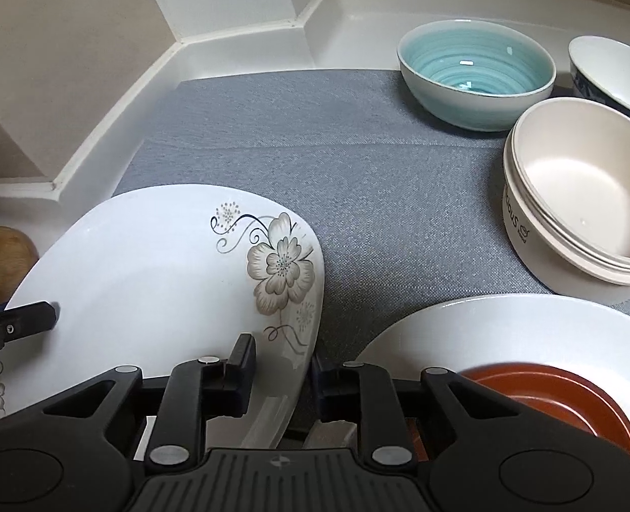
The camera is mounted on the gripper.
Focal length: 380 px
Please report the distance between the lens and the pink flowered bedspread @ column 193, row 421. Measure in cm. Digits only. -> Not in frame.
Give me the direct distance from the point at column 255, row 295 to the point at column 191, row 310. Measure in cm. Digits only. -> 3.9
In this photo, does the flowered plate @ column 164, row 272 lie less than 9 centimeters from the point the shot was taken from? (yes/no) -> No.
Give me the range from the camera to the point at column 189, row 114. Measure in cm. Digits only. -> 32.6
